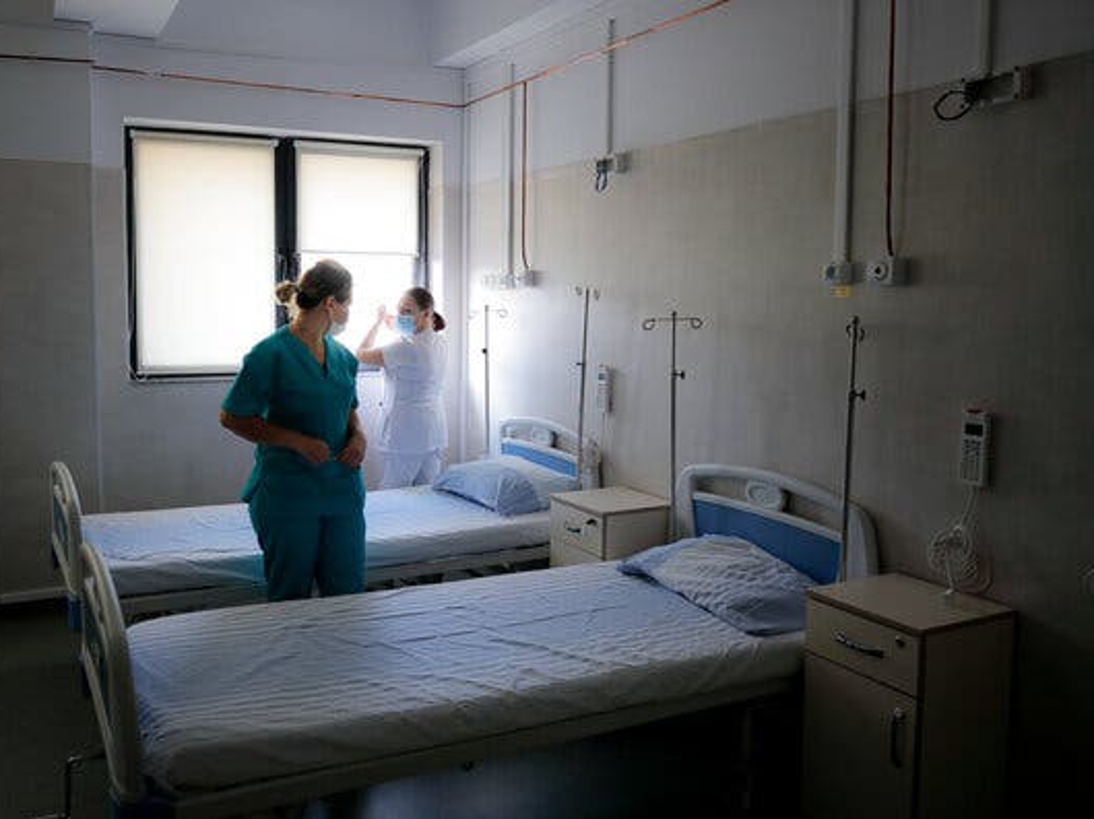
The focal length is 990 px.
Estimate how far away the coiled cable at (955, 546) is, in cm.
273.6
